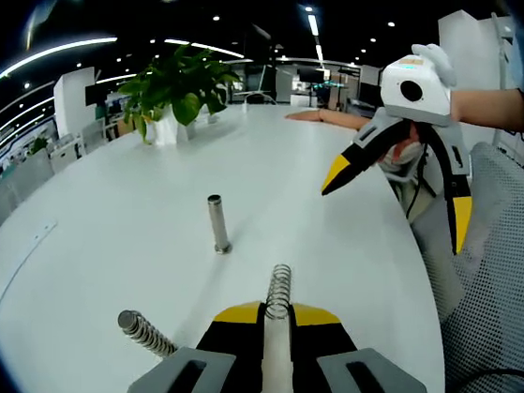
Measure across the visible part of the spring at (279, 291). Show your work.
True span ~ 1.6 cm
Endpoints: (268, 289), (290, 294)
Apparent span = sqrt((290 - 268)**2 + (294 - 289)**2) = 23 px
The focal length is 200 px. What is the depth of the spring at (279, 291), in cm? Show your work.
Depth = focal length * true span / apparent span = 200 * 1.6 / 23 = 13.9 cm
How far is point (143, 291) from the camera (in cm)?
14.2
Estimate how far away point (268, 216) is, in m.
0.236
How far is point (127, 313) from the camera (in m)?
0.071
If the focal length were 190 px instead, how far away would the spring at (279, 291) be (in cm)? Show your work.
Depth = focal length * true span / apparent span = 190 * 1.6 / 23 = 13.2 cm
